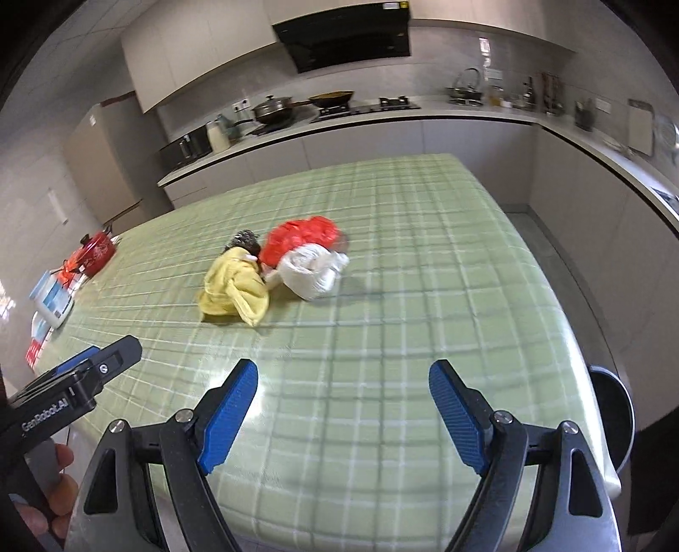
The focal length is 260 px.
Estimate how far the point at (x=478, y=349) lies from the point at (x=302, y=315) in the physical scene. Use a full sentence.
In the real scene, the point at (x=302, y=315) and the point at (x=478, y=349) are separated by 181 mm, point to point.
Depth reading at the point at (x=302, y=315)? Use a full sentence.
Seen from the camera, the point at (x=302, y=315) lies at a depth of 277 mm.
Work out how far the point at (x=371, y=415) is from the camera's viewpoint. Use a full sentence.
In camera coordinates, the point at (x=371, y=415) has a depth of 189 mm.
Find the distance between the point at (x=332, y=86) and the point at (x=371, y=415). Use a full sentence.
The distance from the point at (x=332, y=86) to the point at (x=371, y=415) is 2222 mm.
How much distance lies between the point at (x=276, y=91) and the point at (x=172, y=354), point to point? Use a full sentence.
The distance separating the point at (x=276, y=91) and the point at (x=172, y=354) is roughly 2226 mm.
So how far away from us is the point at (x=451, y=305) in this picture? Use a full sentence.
The distance from the camera to the point at (x=451, y=305) is 245 mm.
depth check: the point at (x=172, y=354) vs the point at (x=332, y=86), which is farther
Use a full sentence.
Ranking the point at (x=172, y=354) and the point at (x=332, y=86) by depth, the farther comes out as the point at (x=332, y=86).
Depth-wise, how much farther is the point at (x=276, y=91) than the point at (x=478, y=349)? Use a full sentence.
The range offset of the point at (x=276, y=91) beyond the point at (x=478, y=349) is 1424 mm.
